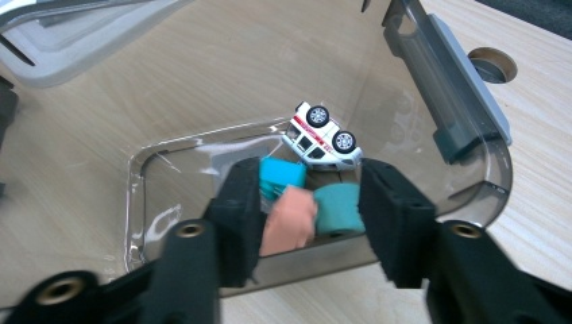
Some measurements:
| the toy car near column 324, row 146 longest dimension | 2.3 inches |
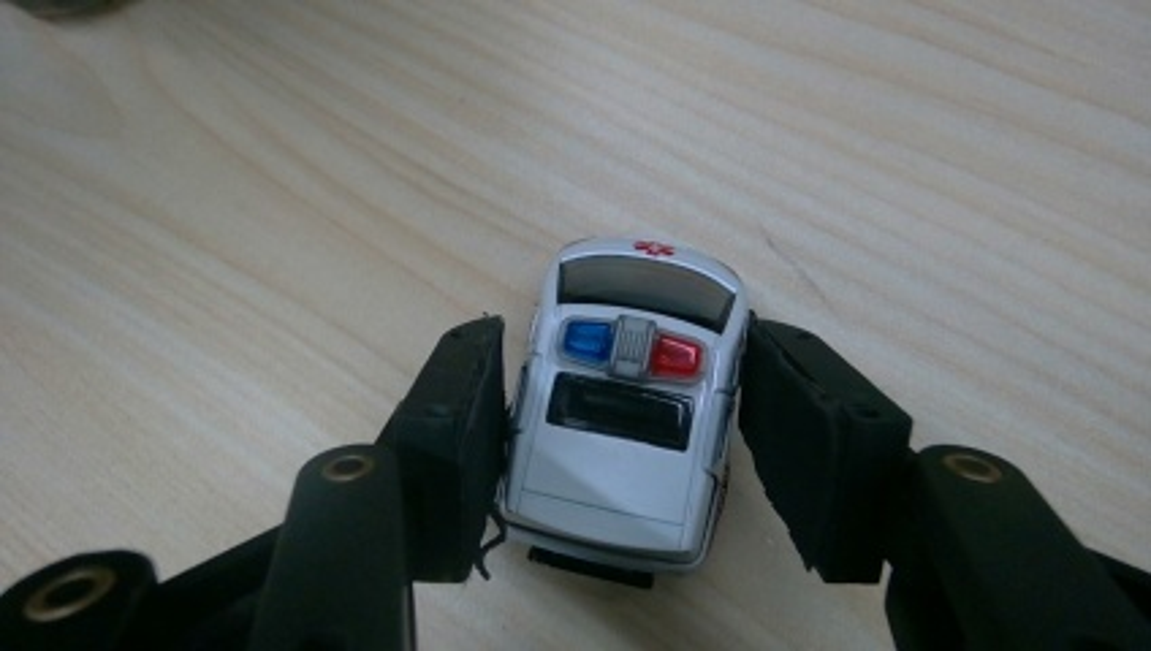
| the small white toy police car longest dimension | 2.0 inches |
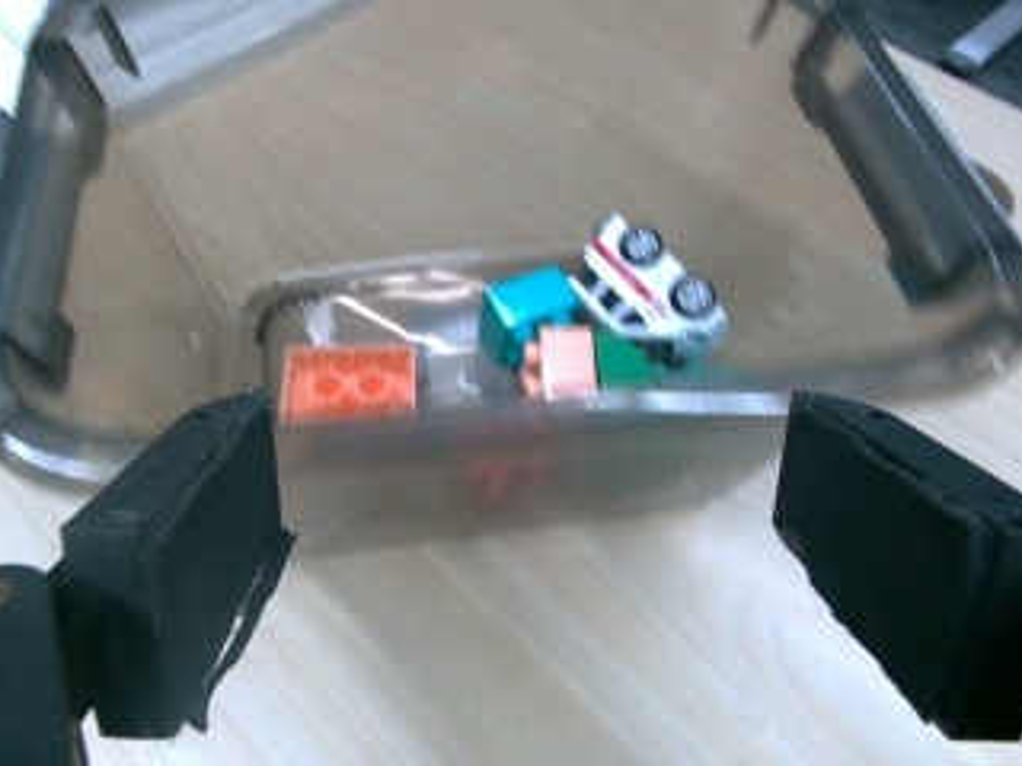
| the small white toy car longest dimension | 2.4 inches |
